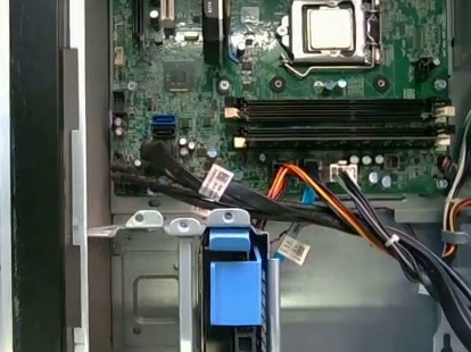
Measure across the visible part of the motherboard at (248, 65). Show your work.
True span ≈ 24.5 cm
Endpoints: (113, 65), (447, 65)
Apparent span = 447 - 113 = 334 px
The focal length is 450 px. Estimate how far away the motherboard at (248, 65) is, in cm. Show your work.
Distance = focal length * true span / apparent span = 450 * 24.5 / 334 = 33.0 cm
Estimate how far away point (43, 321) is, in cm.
16.7
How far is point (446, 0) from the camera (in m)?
0.330
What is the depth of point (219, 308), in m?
0.185
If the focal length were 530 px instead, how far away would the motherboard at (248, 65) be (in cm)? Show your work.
Distance = focal length * true span / apparent span = 530 * 24.5 / 334 = 38.9 cm
